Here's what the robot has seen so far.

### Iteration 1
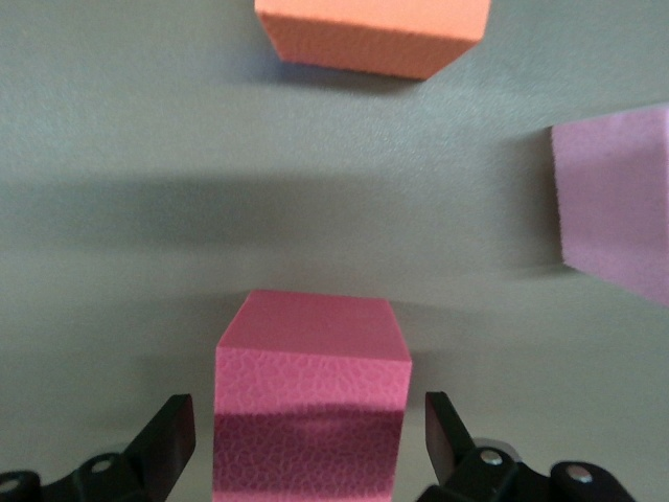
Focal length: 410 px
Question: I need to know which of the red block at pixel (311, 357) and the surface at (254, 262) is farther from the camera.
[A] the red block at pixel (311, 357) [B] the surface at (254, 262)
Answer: [B]

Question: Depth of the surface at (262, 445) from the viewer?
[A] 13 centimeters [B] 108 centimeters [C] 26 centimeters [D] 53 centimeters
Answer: [A]

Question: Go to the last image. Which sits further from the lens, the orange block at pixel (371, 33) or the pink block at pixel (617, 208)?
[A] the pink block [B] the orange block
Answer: [A]


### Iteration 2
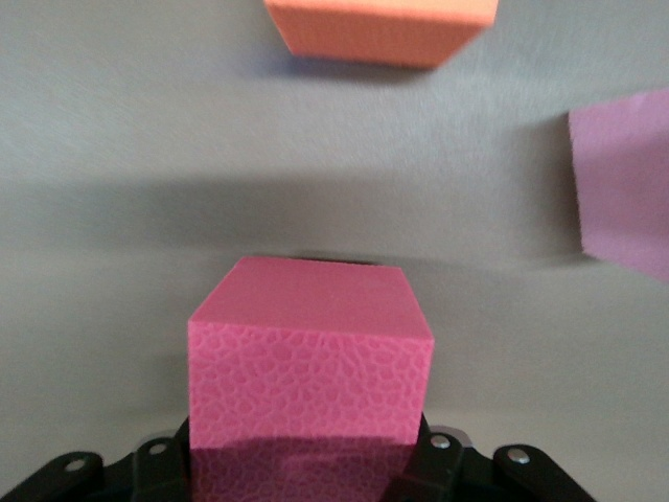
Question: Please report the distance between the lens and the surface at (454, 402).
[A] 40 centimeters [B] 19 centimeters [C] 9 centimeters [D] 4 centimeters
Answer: [B]

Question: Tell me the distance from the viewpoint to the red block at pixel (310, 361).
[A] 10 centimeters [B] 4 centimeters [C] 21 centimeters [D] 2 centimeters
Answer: [A]


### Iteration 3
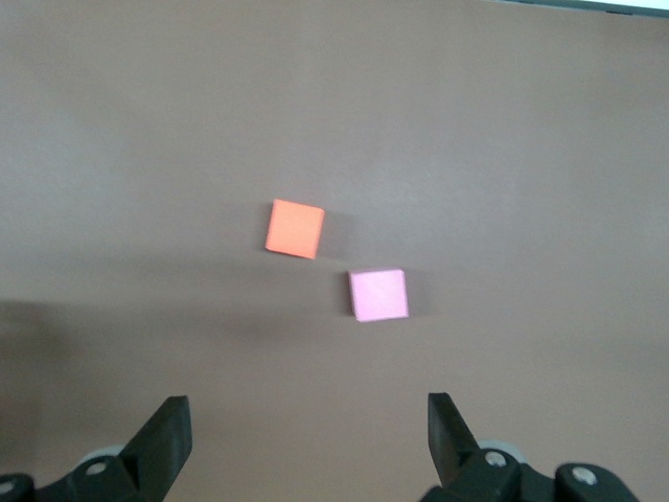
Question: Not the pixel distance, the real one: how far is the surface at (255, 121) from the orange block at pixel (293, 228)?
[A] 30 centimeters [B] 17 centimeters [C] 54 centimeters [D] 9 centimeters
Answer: [B]

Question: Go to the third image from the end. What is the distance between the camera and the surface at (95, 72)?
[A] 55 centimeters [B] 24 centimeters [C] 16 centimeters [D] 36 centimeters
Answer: [C]

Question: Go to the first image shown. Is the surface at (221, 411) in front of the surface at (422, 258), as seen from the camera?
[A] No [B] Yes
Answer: [B]

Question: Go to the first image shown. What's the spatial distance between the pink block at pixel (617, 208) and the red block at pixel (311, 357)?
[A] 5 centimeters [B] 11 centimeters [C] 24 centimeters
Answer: [B]

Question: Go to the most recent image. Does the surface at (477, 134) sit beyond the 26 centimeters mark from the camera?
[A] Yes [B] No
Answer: [A]

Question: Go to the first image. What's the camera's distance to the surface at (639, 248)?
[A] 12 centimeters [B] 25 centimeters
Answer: [A]

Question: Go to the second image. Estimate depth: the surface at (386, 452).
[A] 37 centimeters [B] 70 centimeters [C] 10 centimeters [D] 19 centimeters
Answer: [C]

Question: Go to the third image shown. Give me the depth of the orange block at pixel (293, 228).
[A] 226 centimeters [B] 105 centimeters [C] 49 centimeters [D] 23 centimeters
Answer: [C]

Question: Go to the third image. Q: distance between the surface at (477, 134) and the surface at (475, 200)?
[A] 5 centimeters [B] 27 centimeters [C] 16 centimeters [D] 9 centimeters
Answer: [D]

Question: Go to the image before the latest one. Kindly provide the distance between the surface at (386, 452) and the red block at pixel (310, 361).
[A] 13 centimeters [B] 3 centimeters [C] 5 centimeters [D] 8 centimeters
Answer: [B]

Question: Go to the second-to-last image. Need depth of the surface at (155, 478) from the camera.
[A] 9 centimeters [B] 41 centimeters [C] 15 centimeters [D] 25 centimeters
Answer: [A]

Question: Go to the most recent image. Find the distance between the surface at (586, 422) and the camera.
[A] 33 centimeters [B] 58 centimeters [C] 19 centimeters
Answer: [B]

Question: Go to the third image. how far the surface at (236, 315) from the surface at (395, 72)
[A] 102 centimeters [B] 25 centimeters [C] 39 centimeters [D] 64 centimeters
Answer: [C]

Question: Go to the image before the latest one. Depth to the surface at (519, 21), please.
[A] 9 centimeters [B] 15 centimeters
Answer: [B]

